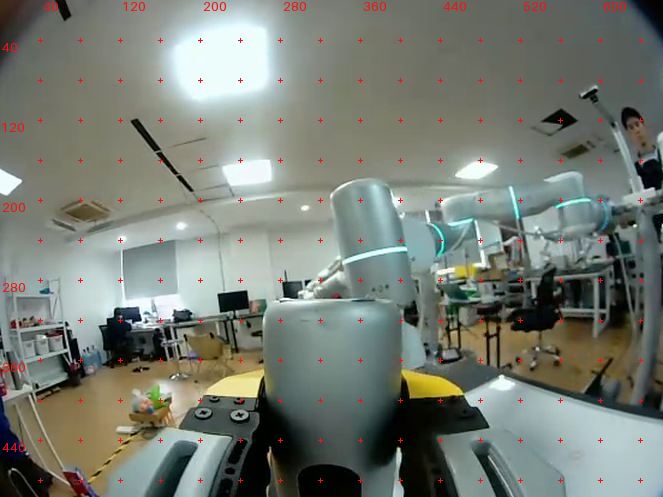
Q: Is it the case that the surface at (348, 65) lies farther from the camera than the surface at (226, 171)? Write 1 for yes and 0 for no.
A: 0
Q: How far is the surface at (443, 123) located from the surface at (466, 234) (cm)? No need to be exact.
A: The real-world distance between the surface at (443, 123) and the surface at (466, 234) is approximately 242 centimetres.
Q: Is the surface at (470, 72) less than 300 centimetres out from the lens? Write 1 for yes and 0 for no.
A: 1
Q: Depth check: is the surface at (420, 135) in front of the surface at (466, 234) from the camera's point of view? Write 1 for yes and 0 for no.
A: 0
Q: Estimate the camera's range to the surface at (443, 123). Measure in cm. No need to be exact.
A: Measured from the camera, the surface at (443, 123) is 243 centimetres away.
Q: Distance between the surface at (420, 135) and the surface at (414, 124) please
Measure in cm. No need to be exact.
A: The direct distance between the surface at (420, 135) and the surface at (414, 124) works out to 29 centimetres.
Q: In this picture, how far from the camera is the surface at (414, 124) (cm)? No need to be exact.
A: Seen from the camera, the surface at (414, 124) lies at a depth of 247 centimetres.
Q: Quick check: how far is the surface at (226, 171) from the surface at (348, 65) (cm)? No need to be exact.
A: distance from the surface at (226, 171) to the surface at (348, 65) is roughly 193 centimetres
